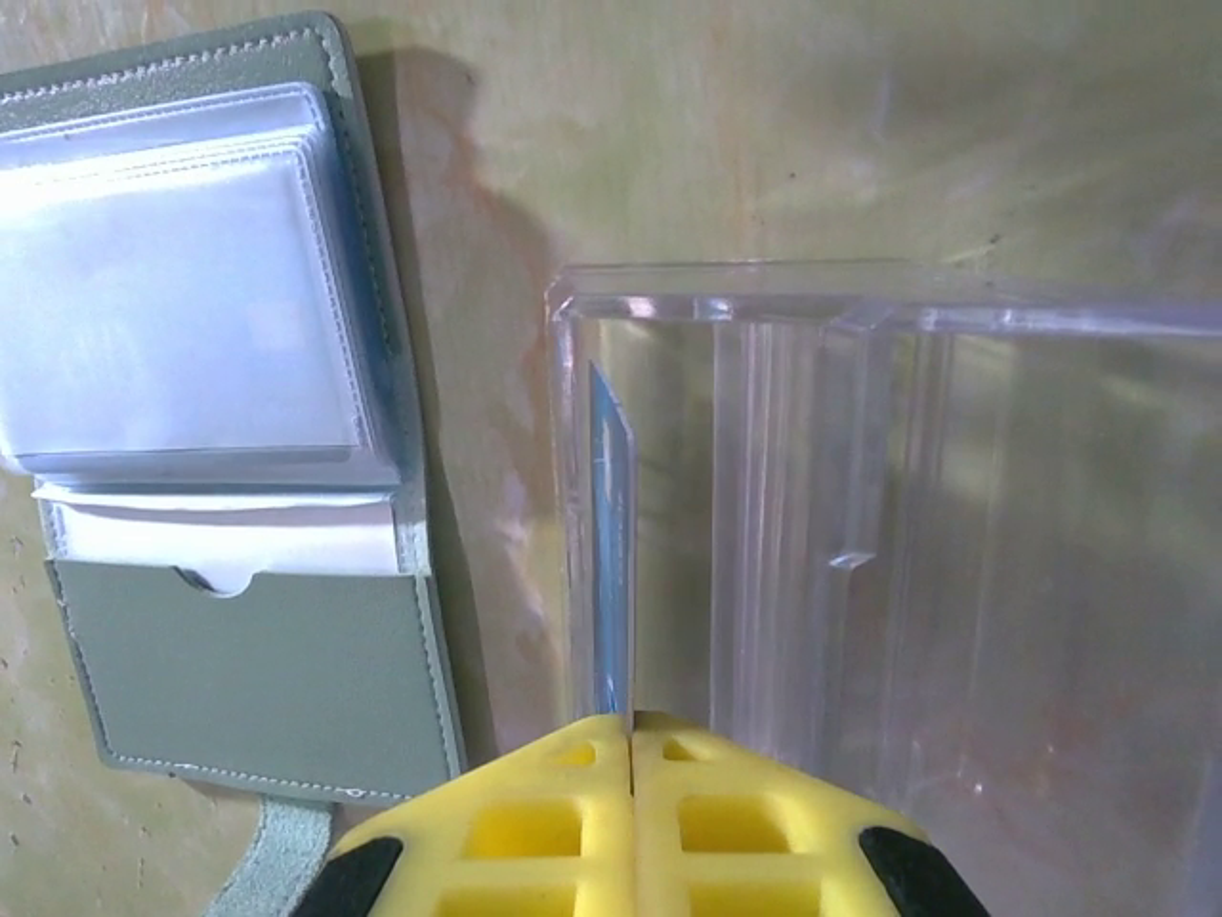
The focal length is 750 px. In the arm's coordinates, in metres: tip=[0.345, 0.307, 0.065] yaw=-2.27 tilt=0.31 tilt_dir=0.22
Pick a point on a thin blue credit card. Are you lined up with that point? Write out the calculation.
Thin blue credit card: at (610, 554)
Going straight down, the gripper lands at: (693, 589)
Gap right in the image ≈ -0.014 m
Gap up in the image ≈ 0.008 m
Image right, in the arm's axes = (cos(yaw), sin(yaw)) = (cos(-2.27), sin(-2.27)) = (-0.644, -0.765)
Image up, in the arm's axes = (-sin(yaw), cos(yaw)) = (0.765, -0.644)
Move = gap right × image right + gap up × image up = -0.014 × (-0.644, -0.765) + 0.008 × (0.765, -0.644) = (0.015, 0.006) m
Goal = tip + move = (0.345, 0.307) + (0.015, 0.006) = (0.360, 0.313) m
Distance to move = √(0.015² + 0.006²) = 0.016 m
Lined up (within 0.02 m)? 0.016 < 0.02, so yes
